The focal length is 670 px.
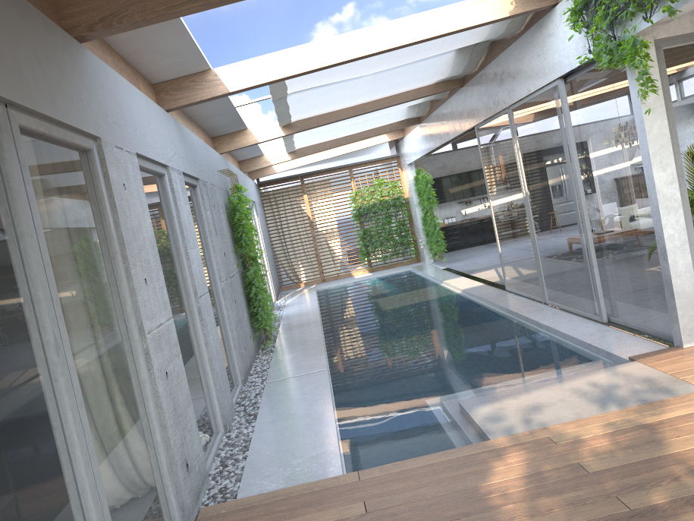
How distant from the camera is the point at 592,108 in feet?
22.2

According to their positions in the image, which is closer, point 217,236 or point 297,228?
point 217,236

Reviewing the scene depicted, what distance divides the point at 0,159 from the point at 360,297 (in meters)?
12.0

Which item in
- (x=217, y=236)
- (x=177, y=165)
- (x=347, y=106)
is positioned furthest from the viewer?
(x=347, y=106)

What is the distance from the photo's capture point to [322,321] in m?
12.3

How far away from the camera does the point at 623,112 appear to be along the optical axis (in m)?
6.17

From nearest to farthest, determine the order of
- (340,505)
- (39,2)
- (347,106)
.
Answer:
(39,2), (340,505), (347,106)

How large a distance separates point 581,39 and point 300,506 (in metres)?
5.03

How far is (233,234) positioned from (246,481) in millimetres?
5298

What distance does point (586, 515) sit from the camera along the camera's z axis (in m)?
3.38

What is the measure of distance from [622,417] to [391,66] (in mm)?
5080

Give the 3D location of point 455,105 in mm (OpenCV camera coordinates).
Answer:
(1908, -2715, 11768)

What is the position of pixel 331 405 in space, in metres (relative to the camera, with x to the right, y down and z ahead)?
(-0.15, 1.37, 6.38)

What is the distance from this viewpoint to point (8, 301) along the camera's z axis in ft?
8.52

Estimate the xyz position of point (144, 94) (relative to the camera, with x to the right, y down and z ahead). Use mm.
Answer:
(-1685, -1380, 5633)

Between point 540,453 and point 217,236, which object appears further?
point 217,236

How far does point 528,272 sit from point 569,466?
19.6ft

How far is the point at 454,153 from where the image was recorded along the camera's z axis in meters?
20.9

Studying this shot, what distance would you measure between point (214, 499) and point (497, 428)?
206 cm

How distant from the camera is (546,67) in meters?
7.46

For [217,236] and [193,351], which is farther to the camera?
[217,236]

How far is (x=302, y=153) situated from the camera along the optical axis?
49.7ft

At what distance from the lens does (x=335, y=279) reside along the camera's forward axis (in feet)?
63.0
